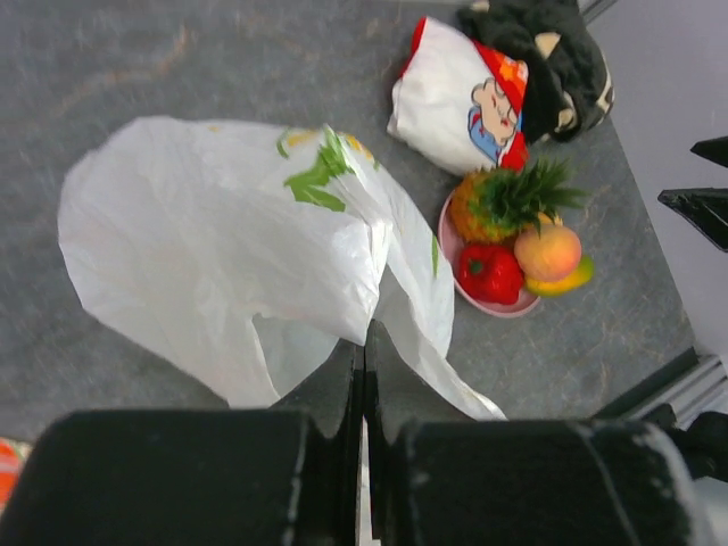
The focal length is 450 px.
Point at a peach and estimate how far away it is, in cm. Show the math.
Pixel: (549, 256)
Opposite edges: (514, 253), (580, 253)
Apparent size = 580 - 514 = 66 px
Real size ≈ 7.7 cm
Distance = focal length · real size / apparent size = 450 · 7.7 / 66 = 52.5 cm
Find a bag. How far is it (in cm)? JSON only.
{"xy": [458, 91], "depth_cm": 61.0}
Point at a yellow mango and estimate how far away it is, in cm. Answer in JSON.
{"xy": [554, 287], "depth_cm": 59.0}
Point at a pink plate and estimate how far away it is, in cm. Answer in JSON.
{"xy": [451, 243], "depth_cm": 60.1}
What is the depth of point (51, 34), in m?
0.451
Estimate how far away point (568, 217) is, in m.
0.748
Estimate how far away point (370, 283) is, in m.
0.134
